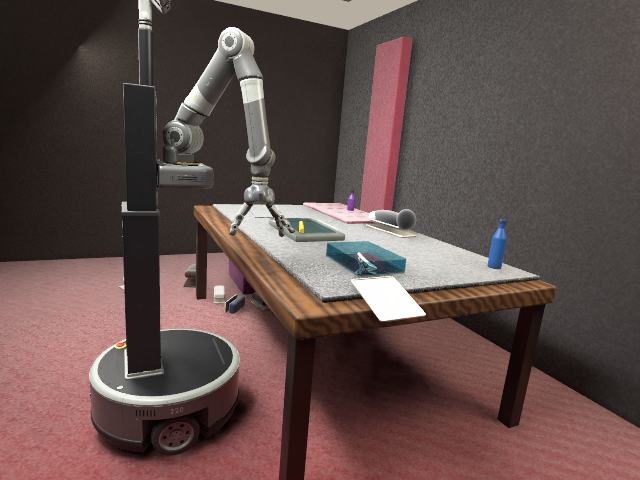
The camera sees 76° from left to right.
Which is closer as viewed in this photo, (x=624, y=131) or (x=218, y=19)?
(x=624, y=131)

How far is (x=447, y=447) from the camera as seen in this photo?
5.663 ft

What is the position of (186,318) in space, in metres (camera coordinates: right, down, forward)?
(-0.895, 0.526, 2.727)

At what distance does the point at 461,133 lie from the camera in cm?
292.8

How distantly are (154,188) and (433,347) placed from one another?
76.64 inches

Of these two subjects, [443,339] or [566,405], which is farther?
[443,339]

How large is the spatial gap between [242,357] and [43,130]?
2.695m

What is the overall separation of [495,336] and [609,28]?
184.8 centimetres

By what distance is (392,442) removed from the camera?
5.674 feet

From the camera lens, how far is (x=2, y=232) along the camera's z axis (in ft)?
11.353

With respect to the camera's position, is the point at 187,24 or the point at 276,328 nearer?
the point at 276,328

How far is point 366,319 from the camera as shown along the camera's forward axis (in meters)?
1.327

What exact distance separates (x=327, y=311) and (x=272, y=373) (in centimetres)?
105.3

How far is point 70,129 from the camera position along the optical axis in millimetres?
3488

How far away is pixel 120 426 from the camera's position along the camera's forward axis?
4.910ft

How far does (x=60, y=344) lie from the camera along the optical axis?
2.283 metres

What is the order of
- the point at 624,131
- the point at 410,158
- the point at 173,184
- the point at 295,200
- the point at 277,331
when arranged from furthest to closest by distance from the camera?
the point at 295,200, the point at 410,158, the point at 277,331, the point at 624,131, the point at 173,184

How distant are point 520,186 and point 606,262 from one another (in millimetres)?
661

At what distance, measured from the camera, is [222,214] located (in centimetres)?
264.6

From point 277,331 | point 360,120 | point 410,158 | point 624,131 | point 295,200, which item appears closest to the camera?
point 624,131

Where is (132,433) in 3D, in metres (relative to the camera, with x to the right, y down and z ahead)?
(-0.689, 0.711, 1.494)

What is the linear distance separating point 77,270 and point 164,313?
4.040 feet

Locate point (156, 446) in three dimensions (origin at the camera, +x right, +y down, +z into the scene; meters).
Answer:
(-0.610, 0.771, 1.519)
